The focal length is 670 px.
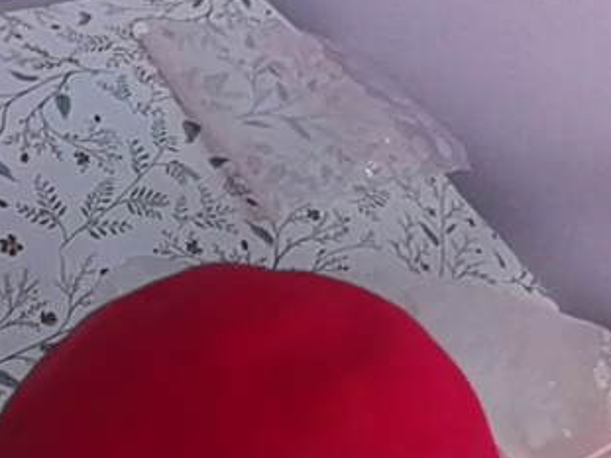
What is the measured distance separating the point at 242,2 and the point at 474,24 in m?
0.28

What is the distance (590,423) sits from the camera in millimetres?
141

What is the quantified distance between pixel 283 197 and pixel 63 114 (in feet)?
0.68

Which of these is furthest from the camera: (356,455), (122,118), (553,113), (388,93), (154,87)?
(388,93)

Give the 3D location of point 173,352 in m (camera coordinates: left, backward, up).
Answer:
(0.015, -0.075, -0.014)

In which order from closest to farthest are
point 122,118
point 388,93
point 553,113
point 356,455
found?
point 356,455
point 122,118
point 553,113
point 388,93

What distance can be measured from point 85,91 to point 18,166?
0.12 metres

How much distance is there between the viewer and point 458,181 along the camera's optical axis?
2.705 ft

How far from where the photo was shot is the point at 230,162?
1.943 ft

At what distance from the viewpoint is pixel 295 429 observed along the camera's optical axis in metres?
0.07

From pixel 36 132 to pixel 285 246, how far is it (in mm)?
226

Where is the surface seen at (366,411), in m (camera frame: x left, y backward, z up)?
(-0.007, -0.070, -0.020)

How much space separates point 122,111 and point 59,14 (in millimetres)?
138

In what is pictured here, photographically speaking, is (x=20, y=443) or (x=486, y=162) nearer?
(x=20, y=443)

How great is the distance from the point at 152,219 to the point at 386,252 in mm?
233

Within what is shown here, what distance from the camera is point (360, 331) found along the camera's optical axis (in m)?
0.08

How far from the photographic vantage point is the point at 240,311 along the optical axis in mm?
80

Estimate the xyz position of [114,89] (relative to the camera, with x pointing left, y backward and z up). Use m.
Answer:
(0.169, -0.574, 0.126)

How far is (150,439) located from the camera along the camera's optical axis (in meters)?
0.07

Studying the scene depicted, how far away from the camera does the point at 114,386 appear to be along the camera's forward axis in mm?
73

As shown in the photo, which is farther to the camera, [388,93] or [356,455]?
[388,93]

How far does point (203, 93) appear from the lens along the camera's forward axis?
2.075 ft
